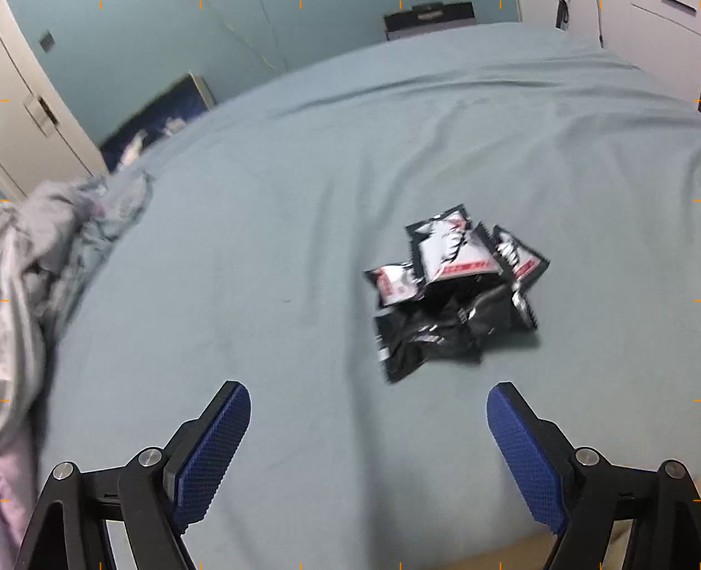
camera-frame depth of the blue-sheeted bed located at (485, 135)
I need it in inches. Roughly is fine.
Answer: 14
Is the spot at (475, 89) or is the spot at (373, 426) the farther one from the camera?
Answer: spot at (475, 89)
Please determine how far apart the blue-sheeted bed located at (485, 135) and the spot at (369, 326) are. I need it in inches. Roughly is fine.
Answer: 11
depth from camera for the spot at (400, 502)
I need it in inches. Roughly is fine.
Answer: 7
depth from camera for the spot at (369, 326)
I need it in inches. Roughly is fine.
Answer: 10
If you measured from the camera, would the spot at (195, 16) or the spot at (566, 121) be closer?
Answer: spot at (566, 121)
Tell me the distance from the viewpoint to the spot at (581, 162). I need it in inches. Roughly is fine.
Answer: 12
